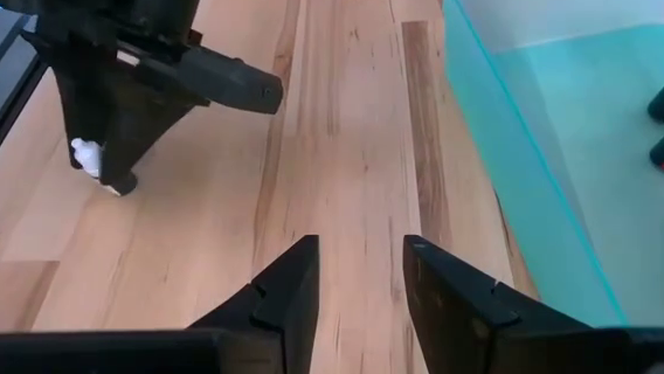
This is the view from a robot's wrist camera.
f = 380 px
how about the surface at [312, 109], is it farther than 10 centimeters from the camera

Yes.

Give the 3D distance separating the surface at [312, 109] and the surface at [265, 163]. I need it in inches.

2.1 inches.

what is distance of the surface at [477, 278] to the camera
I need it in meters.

0.076 meters.

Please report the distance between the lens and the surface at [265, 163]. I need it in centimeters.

25.2 centimeters.

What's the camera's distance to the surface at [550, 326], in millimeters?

58 millimeters.

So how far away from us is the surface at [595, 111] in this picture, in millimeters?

242 millimeters.

